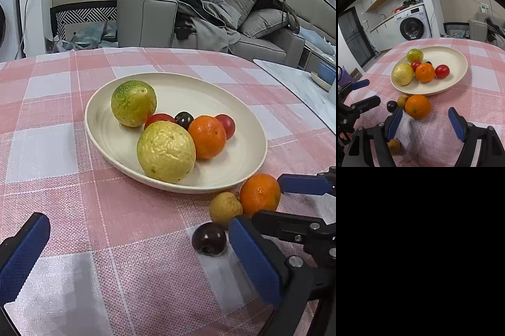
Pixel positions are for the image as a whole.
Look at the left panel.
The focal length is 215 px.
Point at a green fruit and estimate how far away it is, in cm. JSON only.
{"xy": [133, 103], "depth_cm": 19.9}
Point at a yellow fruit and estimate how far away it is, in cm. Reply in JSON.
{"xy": [165, 152], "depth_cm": 15.2}
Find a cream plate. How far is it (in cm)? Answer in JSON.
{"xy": [230, 98], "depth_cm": 26.3}
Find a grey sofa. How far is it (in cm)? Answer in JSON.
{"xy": [148, 21], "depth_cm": 91.2}
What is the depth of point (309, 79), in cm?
80.6
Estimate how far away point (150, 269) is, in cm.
13.3
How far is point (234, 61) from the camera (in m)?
0.460
